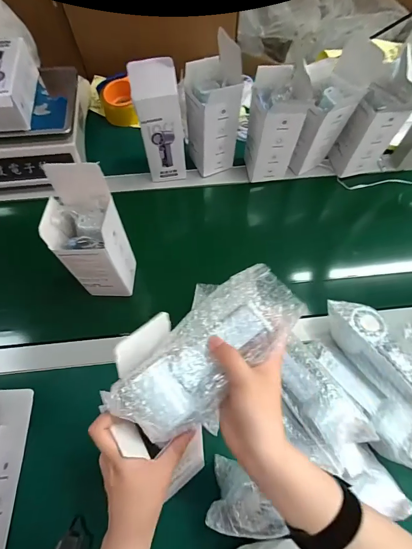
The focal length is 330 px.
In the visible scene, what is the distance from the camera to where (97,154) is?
0.74m

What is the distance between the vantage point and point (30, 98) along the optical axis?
607mm

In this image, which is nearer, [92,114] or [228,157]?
[228,157]

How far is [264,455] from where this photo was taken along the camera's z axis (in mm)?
269

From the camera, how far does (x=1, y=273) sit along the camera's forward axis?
927mm

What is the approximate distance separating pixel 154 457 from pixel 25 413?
279 mm

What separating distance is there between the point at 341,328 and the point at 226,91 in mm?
426

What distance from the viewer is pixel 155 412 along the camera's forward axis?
0.29 meters

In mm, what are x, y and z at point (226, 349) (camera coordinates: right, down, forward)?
(19, 69, 305)

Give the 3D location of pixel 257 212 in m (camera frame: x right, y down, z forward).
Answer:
(0.126, -0.153, 0.820)

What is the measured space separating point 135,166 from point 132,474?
616 millimetres

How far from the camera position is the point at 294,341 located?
0.48 meters

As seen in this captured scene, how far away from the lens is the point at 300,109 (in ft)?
1.80

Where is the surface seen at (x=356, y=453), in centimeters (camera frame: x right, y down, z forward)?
(20.2, 24.1, 44.6)

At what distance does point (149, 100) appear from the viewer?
520 millimetres

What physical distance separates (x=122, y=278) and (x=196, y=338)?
0.843 ft

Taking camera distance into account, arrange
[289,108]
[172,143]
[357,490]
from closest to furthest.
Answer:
1. [357,490]
2. [289,108]
3. [172,143]

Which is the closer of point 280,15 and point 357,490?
point 357,490

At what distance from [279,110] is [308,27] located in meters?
1.27

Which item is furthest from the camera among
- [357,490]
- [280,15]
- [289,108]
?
[280,15]

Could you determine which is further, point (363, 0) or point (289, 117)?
point (363, 0)

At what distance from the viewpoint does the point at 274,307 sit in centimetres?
31.7

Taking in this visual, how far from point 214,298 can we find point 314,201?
567mm
